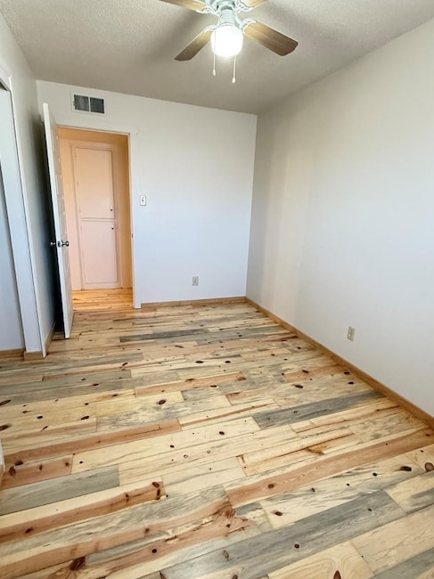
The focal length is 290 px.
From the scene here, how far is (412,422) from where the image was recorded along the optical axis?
6.42 feet

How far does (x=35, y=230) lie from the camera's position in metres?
2.55

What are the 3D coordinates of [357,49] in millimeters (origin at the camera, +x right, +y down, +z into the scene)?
(1041, -1778, 2211)

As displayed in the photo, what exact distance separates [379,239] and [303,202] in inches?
39.3

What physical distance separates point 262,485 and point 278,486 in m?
0.08

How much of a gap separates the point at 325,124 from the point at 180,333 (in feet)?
8.07

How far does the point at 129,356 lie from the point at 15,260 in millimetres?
1204

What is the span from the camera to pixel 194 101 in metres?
3.35

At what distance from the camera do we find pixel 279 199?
135 inches

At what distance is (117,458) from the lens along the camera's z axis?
1577mm

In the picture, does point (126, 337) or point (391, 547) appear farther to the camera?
point (126, 337)

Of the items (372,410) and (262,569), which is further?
(372,410)

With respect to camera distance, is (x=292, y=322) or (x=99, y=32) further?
(x=292, y=322)

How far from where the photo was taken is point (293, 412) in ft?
6.54

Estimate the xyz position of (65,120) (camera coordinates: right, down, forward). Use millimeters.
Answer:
(-1595, -1779, 3094)

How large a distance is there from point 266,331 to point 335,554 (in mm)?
2208

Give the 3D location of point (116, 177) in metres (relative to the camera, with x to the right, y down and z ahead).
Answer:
(-1.53, -1.70, 4.47)

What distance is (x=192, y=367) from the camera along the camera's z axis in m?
2.50

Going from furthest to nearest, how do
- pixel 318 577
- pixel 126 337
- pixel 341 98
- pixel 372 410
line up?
1. pixel 126 337
2. pixel 341 98
3. pixel 372 410
4. pixel 318 577

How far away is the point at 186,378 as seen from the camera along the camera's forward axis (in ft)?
7.68

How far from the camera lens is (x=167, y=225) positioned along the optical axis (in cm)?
373

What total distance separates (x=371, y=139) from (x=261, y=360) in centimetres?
199

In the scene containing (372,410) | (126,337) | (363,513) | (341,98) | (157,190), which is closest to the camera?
(363,513)
